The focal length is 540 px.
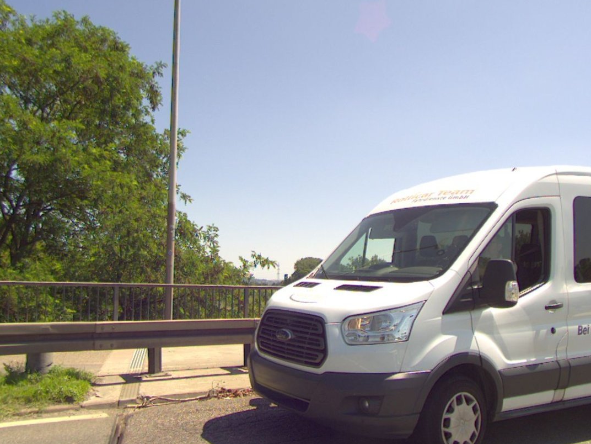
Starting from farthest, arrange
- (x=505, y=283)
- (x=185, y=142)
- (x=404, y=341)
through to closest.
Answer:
(x=185, y=142), (x=505, y=283), (x=404, y=341)

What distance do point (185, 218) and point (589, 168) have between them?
24.1 ft

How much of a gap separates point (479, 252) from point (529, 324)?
72 cm

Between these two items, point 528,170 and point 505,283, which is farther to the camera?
point 528,170

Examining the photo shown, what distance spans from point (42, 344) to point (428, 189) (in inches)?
182

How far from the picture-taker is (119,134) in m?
14.3

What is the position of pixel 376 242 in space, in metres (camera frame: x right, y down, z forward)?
(0.87, 0.22, 6.07)

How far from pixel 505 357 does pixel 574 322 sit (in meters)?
0.85

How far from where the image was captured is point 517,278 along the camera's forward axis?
179 inches

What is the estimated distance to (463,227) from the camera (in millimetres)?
5363

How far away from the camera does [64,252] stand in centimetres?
986

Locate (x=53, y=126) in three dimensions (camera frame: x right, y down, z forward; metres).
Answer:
(-4.43, -1.68, 9.64)

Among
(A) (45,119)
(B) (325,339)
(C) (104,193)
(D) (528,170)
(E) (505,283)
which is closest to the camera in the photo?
(E) (505,283)

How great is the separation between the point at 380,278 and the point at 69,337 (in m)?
3.26

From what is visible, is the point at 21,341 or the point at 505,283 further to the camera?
the point at 21,341

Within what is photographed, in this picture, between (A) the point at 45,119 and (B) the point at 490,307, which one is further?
(A) the point at 45,119

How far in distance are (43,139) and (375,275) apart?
29.3 ft

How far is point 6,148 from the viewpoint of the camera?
11.0 metres

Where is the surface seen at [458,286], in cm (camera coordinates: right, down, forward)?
(127, 50, 440)

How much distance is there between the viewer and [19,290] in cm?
854

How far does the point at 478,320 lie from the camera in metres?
4.36

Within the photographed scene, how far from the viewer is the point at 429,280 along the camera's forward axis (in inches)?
181

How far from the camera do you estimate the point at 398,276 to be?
16.1 feet
